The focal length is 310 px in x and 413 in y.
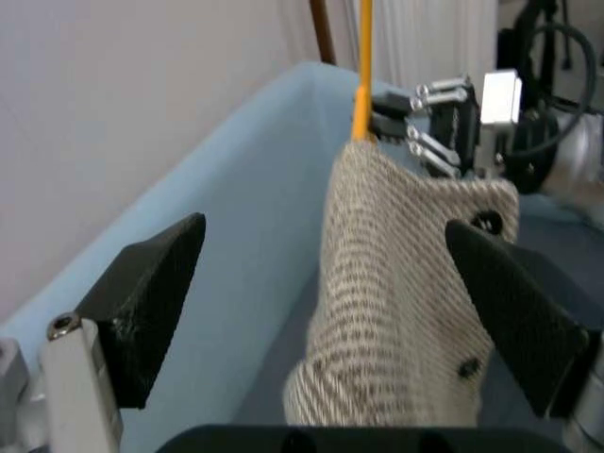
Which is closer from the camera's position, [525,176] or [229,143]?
[525,176]

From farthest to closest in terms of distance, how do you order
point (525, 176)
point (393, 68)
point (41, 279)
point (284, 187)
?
point (393, 68)
point (284, 187)
point (41, 279)
point (525, 176)

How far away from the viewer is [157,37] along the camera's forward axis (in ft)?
2.083

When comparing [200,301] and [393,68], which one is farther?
[393,68]

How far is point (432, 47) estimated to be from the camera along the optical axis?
3.541 feet

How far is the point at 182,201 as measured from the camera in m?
0.610

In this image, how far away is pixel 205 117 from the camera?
2.457 feet

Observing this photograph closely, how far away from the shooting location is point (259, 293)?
0.729 m

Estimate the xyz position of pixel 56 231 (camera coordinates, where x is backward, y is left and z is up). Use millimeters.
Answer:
(-541, 433, -4)

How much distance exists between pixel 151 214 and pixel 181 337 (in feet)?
0.609

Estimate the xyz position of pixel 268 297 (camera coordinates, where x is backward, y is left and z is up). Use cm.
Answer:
(-75.4, 7.5, -12.8)

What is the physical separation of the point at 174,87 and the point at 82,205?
264 millimetres

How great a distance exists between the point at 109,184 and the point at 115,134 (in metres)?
0.075

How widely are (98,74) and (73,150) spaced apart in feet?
0.381

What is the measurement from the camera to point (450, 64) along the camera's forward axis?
42.50 inches

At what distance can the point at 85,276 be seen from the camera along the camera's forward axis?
0.496 meters

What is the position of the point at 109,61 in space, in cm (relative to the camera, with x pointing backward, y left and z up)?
(-57.1, 35.8, 23.6)

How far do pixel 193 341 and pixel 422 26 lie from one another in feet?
3.462

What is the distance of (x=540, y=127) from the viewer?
307 millimetres

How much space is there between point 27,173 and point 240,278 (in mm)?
398

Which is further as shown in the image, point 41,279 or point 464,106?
point 41,279

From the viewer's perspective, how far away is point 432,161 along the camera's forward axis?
0.341 m

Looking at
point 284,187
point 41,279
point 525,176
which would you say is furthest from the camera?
point 284,187
